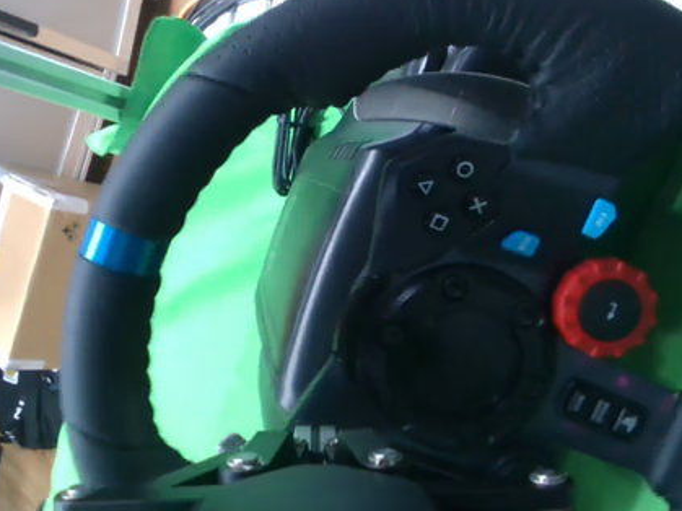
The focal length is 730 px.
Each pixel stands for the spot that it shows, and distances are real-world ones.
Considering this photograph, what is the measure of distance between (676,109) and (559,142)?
0.039m

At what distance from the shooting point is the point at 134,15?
6.513ft

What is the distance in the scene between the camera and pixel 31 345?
1.697 m

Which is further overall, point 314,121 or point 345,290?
point 314,121

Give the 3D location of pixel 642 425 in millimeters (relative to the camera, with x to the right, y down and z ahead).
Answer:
(111, 63, 276)

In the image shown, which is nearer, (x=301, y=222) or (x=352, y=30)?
(x=352, y=30)

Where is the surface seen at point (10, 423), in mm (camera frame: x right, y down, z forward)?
(-960, 489, 2143)

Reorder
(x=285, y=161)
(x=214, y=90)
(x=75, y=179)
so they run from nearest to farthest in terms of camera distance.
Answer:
(x=214, y=90)
(x=285, y=161)
(x=75, y=179)

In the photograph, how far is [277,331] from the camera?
36.5cm

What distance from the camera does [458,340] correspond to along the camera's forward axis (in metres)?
0.268

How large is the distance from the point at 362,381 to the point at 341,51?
116mm

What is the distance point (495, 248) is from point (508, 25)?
0.254 feet

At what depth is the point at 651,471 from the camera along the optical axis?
278 millimetres

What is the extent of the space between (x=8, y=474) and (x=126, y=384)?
8.001ft

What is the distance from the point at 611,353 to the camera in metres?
0.275

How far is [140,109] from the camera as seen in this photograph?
0.598 metres

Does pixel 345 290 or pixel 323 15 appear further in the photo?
pixel 345 290

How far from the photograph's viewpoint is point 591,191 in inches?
10.34

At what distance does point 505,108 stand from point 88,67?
6.148 feet

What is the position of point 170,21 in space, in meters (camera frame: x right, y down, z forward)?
(-0.136, -0.186, 0.579)

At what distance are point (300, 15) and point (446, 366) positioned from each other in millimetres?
133

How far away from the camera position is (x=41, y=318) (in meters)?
1.695

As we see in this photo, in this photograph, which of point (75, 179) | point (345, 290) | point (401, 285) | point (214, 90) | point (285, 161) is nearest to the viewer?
point (214, 90)
